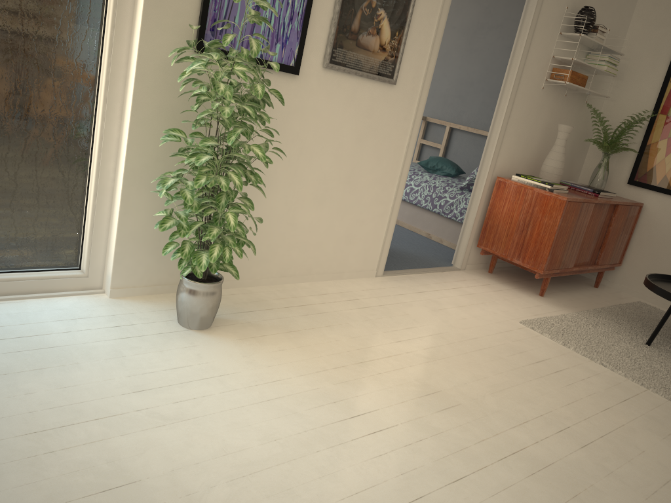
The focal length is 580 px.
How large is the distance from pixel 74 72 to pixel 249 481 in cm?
169

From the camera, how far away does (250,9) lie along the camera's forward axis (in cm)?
227

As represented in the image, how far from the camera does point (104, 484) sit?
151cm

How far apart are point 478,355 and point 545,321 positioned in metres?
0.91

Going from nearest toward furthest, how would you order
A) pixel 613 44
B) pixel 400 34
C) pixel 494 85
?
pixel 400 34 → pixel 613 44 → pixel 494 85

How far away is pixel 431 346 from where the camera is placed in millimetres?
2829

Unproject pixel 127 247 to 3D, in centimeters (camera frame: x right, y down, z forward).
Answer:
(-91, 0, 255)

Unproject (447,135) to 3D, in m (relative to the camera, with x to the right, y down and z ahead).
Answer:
(1.15, -1.14, 5.95)

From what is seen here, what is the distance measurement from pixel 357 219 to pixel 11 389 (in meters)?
2.06

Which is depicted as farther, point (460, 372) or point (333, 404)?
point (460, 372)

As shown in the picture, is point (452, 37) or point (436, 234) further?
point (452, 37)

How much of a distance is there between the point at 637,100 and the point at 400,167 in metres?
2.40

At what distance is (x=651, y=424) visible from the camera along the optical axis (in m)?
2.53

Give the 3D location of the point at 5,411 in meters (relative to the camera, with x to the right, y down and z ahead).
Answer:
(-0.96, 0.48, 1.70)

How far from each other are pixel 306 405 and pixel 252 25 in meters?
1.63

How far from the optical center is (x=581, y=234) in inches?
160

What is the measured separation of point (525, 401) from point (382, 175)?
153cm

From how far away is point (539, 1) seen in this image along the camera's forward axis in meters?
3.80

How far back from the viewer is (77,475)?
152cm

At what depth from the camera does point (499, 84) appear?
18.2 ft

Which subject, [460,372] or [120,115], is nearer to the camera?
[120,115]

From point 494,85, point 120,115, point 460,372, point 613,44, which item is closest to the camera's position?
point 120,115

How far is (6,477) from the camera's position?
146 cm
